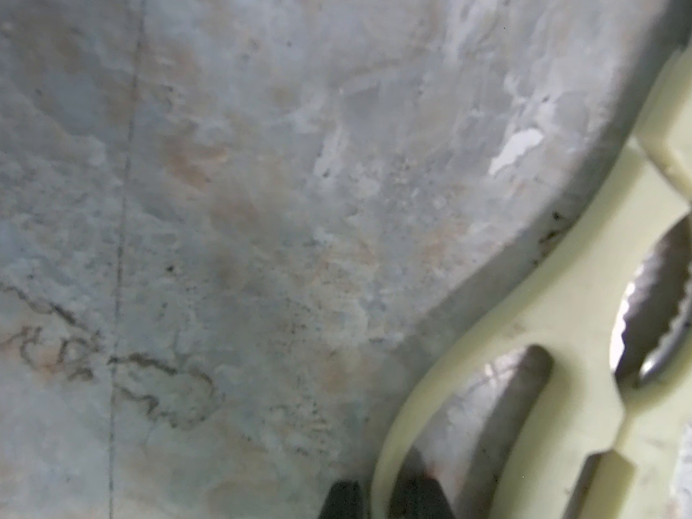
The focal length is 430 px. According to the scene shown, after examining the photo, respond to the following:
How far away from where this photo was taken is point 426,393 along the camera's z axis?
0.087m

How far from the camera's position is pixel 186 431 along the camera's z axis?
3.91 inches

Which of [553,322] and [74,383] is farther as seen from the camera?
[74,383]

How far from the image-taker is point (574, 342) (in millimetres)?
79

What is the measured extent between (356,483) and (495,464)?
0.102 feet

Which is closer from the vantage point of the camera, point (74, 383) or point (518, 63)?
point (518, 63)

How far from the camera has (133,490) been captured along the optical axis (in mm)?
103

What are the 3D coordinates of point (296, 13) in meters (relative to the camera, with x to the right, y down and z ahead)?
(-0.009, -0.042, 0.081)

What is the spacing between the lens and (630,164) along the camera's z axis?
74mm

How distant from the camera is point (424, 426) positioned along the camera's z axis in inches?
3.71

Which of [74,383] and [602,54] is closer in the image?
[602,54]

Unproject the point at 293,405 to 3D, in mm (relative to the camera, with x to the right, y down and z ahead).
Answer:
(-11, 30, 96)

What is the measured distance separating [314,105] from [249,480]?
7.7 cm

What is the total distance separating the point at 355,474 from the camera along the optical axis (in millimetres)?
98

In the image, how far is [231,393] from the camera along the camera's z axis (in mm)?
97

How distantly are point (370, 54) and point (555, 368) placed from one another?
6.8 centimetres

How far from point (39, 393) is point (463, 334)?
0.091 metres

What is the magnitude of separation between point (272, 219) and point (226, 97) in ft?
0.076

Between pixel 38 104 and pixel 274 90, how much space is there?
4.4cm

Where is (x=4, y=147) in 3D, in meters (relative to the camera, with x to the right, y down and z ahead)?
(-0.065, -0.020, 0.090)

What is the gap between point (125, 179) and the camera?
0.292 feet
